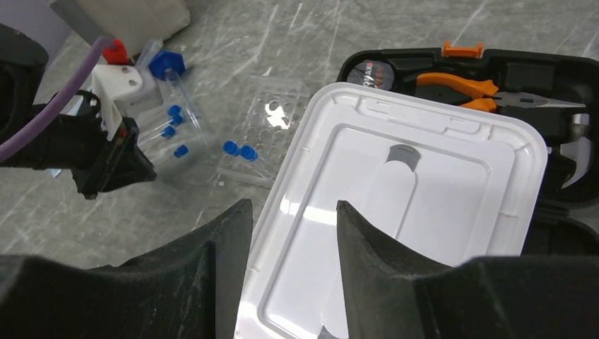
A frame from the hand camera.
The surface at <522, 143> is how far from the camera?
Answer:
25.9 centimetres
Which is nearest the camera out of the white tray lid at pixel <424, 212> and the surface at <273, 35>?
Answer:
the white tray lid at pixel <424, 212>
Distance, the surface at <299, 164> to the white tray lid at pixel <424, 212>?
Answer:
13.2 centimetres
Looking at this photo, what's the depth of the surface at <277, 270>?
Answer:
30.3 centimetres
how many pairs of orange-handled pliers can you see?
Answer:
There is one pair of orange-handled pliers.
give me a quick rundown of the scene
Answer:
A large white plastic lid or tray sits in front of the gripper fingers, partly covering an open black toolbox with pliers in it. To the left, clear plastic containers and tubes with blue caps lie on a grey surface. Another black gripper-like part with a purple cable comes in from the left edge.
